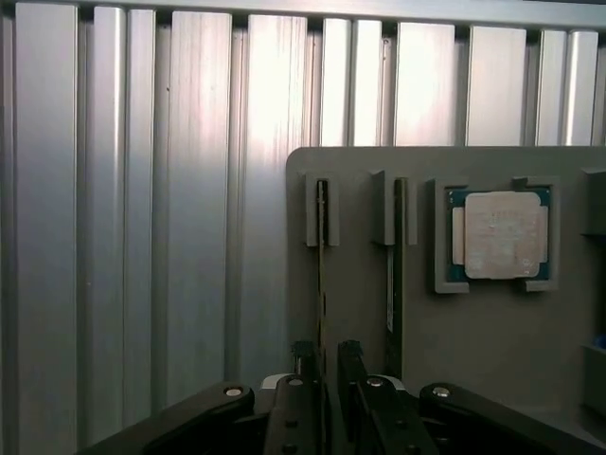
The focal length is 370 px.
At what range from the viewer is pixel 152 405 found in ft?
0.661

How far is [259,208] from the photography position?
0.199 metres

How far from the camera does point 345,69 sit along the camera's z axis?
19.9 centimetres

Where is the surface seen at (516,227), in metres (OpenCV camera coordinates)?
(0.106, -0.003, 0.183)

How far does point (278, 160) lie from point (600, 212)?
0.169 metres

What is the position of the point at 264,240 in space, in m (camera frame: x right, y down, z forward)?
(-0.020, 0.004, 0.199)

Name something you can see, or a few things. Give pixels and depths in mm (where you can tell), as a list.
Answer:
- white label strip (390, 311): 186 mm
- grey holder (355, 313): 194 mm
- ram (322, 246)
- square silver processor (499, 235): 183 mm

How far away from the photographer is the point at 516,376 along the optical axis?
20.0 cm

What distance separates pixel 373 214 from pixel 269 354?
0.093 metres

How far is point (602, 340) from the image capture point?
0.648 feet

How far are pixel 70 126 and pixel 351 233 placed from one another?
158mm

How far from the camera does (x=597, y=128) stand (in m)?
0.206

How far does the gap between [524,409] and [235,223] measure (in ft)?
0.615

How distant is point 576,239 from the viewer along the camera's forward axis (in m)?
0.199

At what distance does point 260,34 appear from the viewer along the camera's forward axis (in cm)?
19.6
